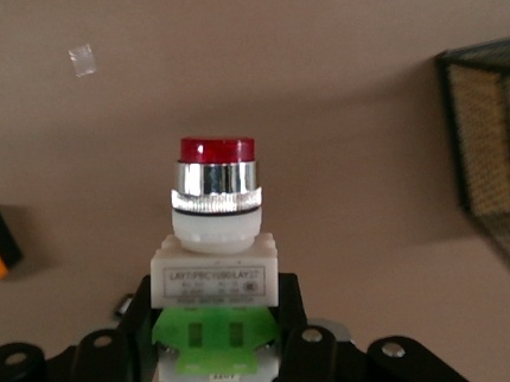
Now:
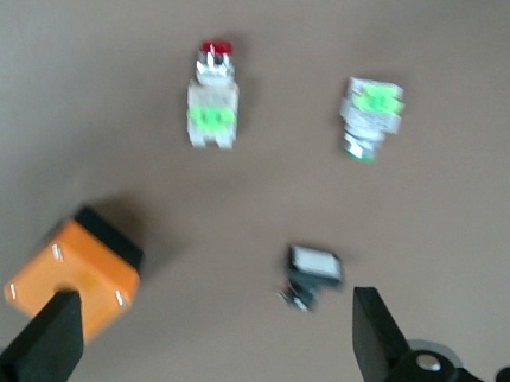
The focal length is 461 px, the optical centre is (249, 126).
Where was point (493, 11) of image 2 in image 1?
[317, 170]
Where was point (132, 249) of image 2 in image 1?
[14, 251]
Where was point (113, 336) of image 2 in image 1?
out of view
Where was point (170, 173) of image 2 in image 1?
[58, 206]
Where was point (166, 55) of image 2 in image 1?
[78, 121]
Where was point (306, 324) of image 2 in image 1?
hidden
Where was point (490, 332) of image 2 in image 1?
out of view
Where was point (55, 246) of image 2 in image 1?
out of view
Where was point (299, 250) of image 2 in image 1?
hidden
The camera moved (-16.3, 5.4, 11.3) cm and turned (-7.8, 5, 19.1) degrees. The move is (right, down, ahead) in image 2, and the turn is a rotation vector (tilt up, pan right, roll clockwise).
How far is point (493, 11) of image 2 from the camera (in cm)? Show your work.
Same point in image 1: (317, 170)
Lens distortion: small
With the camera's turn undone = (317, 170) rotated by (7.8, -5, -19.1) degrees = (277, 90)
Parallax in x = 277 - 493 = -216 px
Pixels from centre = 277 - 249 = 28 px
Depth = (focal length * move right - pixels from centre * move ahead) / parallax = (461 * (-16.3) - 28 * 11.3) / (-216) = (-7514.3 - 316.4) / (-216) = -7830.7 / (-216) = 36.3 cm
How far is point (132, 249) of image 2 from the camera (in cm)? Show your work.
Same point in image 1: (14, 251)
Lens distortion: small
With the camera's turn undone = (14, 251) rotated by (7.8, -5, -19.1) degrees = (17, 267)
Parallax in x = 17 - 132 = -115 px
Pixels from centre = 17 - 249 = -232 px
Depth = (focal length * move right - pixels from centre * move ahead) / parallax = (461 * (-16.3) - (-232) * 11.3) / (-115) = (-7514.3 - (-2621.6)) / (-115) = -4892.7 / (-115) = 42.5 cm
